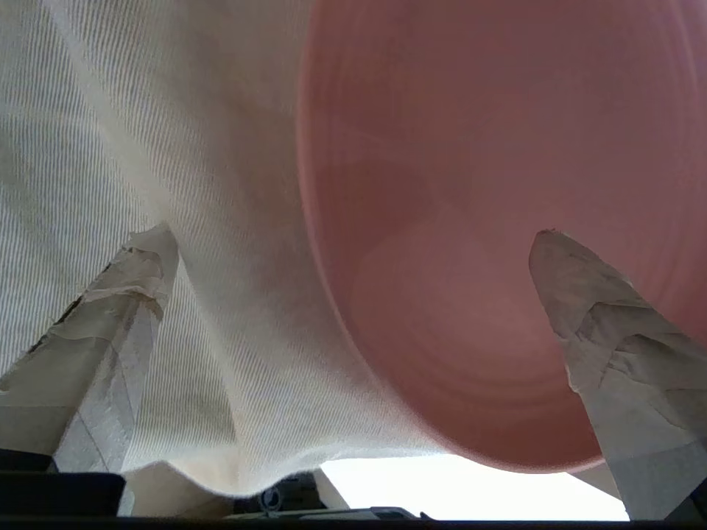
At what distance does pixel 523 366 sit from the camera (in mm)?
171

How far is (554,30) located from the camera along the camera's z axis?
0.563 ft

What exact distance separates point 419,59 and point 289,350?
0.302 ft

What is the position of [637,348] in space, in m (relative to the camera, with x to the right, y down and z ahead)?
(0.052, 0.015, 0.091)

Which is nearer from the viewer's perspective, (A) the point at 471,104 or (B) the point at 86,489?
(B) the point at 86,489

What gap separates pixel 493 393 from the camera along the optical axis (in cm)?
16.1

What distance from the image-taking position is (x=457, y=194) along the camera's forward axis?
0.526 ft

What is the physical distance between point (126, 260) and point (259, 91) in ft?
0.16

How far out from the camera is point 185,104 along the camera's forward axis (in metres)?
0.10

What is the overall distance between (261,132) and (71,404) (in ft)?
0.23

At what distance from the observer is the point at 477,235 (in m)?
0.17

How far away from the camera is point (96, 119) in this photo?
0.333 feet

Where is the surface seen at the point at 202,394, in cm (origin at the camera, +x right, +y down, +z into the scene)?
(-4.2, 3.6, 12.8)

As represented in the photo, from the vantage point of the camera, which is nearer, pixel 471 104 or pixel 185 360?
pixel 185 360

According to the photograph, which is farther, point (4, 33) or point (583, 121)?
point (583, 121)

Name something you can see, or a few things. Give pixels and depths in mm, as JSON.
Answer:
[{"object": "white cloth", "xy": [29, 148], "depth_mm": 98}]

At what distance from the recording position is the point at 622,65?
0.19 metres

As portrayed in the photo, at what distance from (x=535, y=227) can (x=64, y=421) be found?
161mm
